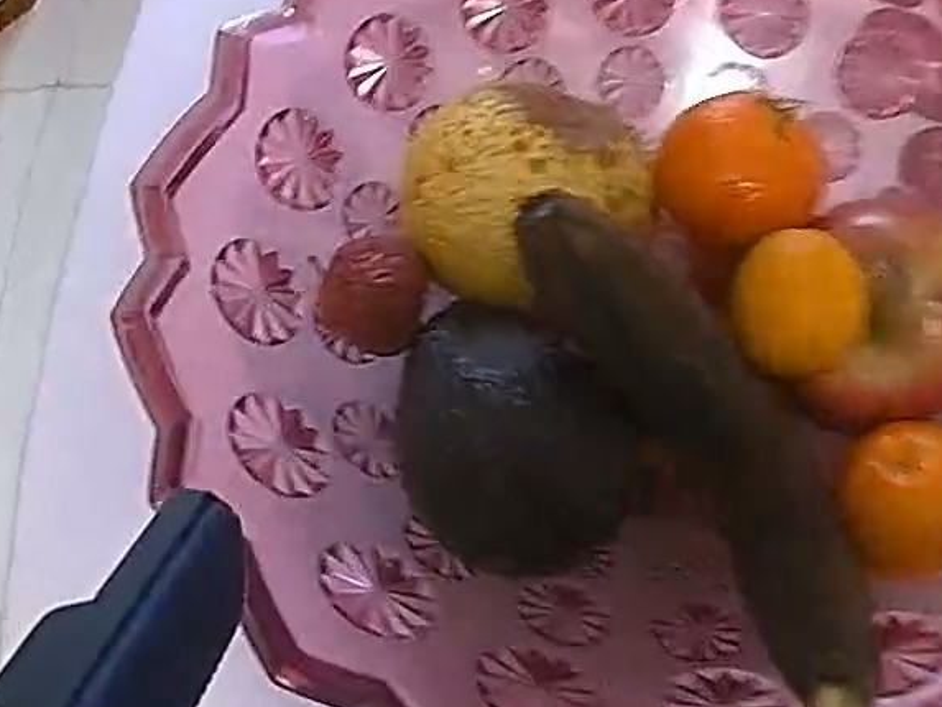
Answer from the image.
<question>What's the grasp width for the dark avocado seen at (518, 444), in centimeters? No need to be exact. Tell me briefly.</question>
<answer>It's about 6 cm across.</answer>
